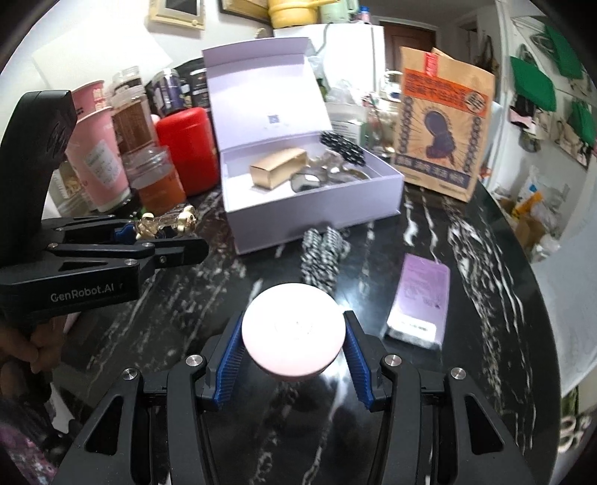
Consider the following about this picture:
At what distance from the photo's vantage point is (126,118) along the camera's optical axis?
228 mm

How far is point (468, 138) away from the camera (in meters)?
0.24

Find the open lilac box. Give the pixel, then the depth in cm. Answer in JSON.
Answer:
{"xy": [317, 220], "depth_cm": 26.3}

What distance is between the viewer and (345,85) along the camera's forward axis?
450 millimetres

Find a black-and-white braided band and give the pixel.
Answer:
(320, 257)

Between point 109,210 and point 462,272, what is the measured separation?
453 millimetres

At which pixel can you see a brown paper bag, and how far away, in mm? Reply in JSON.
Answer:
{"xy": [441, 126], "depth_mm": 257}

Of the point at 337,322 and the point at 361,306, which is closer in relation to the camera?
the point at 337,322

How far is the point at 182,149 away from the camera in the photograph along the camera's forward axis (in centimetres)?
31.9

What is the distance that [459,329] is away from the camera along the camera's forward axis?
16.5cm

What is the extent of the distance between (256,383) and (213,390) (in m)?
0.11

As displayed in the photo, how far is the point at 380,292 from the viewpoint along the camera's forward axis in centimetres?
20.8

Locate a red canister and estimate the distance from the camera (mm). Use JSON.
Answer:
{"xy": [188, 149], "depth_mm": 323}

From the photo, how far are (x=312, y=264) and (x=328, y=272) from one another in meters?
0.02

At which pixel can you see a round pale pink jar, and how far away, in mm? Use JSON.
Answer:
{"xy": [293, 329], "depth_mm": 101}

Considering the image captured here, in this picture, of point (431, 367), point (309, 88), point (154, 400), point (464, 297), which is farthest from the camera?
point (309, 88)

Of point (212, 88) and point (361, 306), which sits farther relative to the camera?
point (212, 88)

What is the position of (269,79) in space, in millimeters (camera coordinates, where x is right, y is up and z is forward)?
(-50, 358, 368)

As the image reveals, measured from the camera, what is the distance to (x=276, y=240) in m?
0.26

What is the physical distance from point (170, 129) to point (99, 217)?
0.761 feet

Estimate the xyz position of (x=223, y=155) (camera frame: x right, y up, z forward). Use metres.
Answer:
(-0.129, 0.181, 0.378)

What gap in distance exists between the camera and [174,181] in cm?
31.3

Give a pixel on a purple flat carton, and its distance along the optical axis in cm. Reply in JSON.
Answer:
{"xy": [419, 302], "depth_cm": 17.6}
